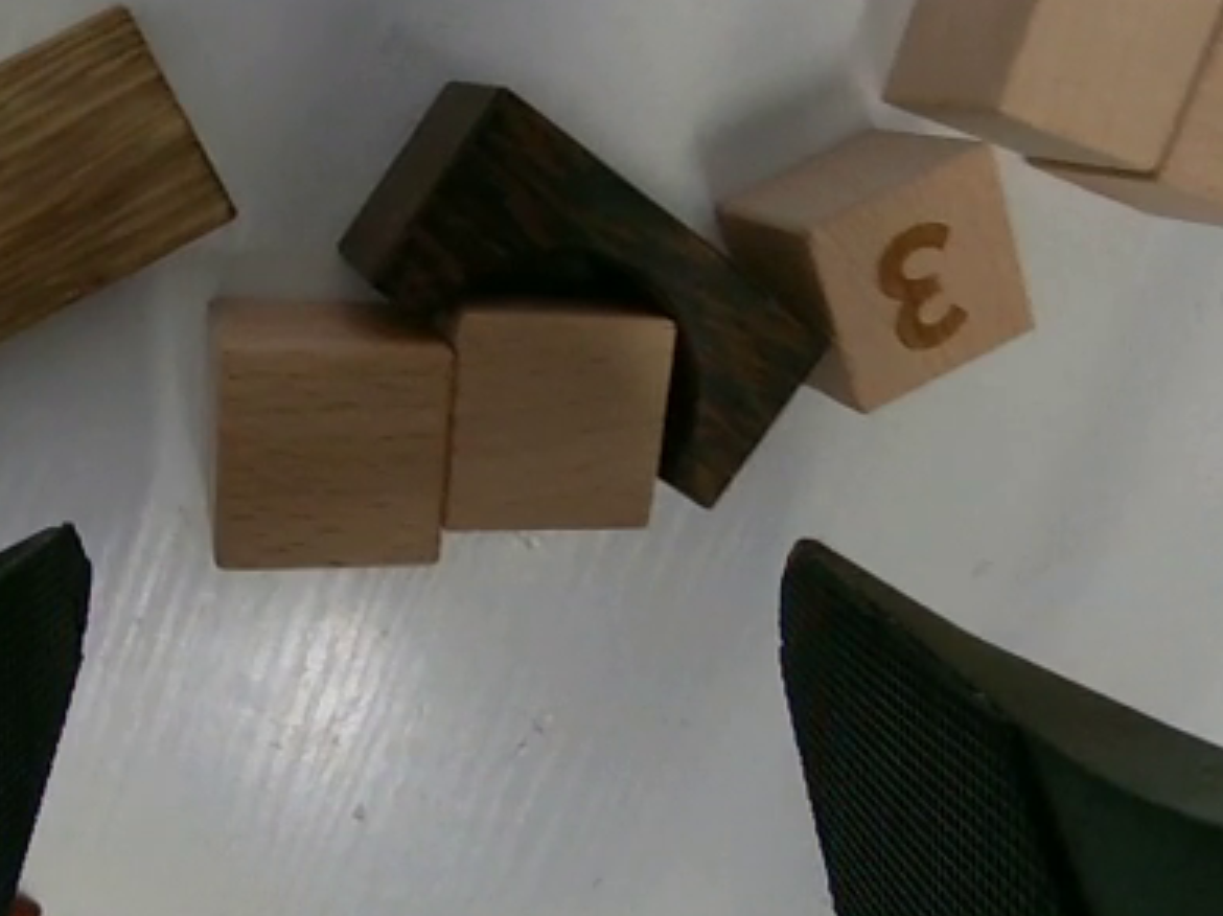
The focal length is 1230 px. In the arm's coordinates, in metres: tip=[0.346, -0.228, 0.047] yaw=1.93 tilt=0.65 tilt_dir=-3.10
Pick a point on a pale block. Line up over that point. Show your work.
Pale block: at (559, 396)
Where the gripper would land: (408, 522)
Error right in the picture ≈ 0.020 m
Error up in the picture ≈ 0.016 m
Picture right, in the arm's axes = (cos(yaw), sin(yaw)) = (cos(1.93), sin(1.93)) = (-0.352, 0.936)
Picture up, in the arm's axes = (-sin(yaw), cos(yaw)) = (-0.936, -0.352)
Move = error right × picture right + error up × picture up = 0.020 × (-0.352, 0.936) + 0.016 × (-0.936, -0.352) = (-0.022, 0.013) m
New position = tip + move = (0.346, -0.228) + (-0.022, 0.013) = (0.324, -0.215) m
Length of the move = √((-0.022)² + 0.013²) = 0.026 m
Lined up already (within 0.02 m)? 0.026 ≥ 0.02, so no
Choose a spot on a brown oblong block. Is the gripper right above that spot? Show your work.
Brown oblong block: at (36, 183)
Where the gripper would land: (408, 522)
Error right in the picture ≈ -0.045 m
Error up in the picture ≈ 0.043 m
Picture right, in the arm's axes = (cos(yaw), sin(yaw)) = (cos(1.93), sin(1.93)) = (-0.352, 0.936)
Picture up, in the arm's axes = (-sin(yaw), cos(yaw)) = (-0.936, -0.352)
Move = error right × picture right + error up × picture up = -0.045 × (-0.352, 0.936) + 0.043 × (-0.936, -0.352) = (-0.024, -0.057) m
New position = tip + move = (0.346, -0.228) + (-0.024, -0.057) = (0.322, -0.285) m
Length of the move = √((-0.024)² + (-0.057)²) = 0.062 m
Lined up (within 0.02 m)? 0.062 ≥ 0.02, so no
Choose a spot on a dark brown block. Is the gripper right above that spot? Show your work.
Dark brown block: at (497, 208)
Where the gripper would land: (408, 522)
Error right in the picture ≈ 0.011 m
Error up in the picture ≈ 0.041 m
Picture right, in the arm's axes = (cos(yaw), sin(yaw)) = (cos(1.93), sin(1.93)) = (-0.352, 0.936)
Picture up, in the arm's axes = (-sin(yaw), cos(yaw)) = (-0.936, -0.352)
Move = error right × picture right + error up × picture up = 0.011 × (-0.352, 0.936) + 0.041 × (-0.936, -0.352) = (-0.042, -0.004) m
New position = tip + move = (0.346, -0.228) + (-0.042, -0.004) = (0.304, -0.232) m
Length of the move = √((-0.042)² + (-0.004)²) = 0.042 m
Lined up (within 0.02 m)? 0.042 ≥ 0.02, so no
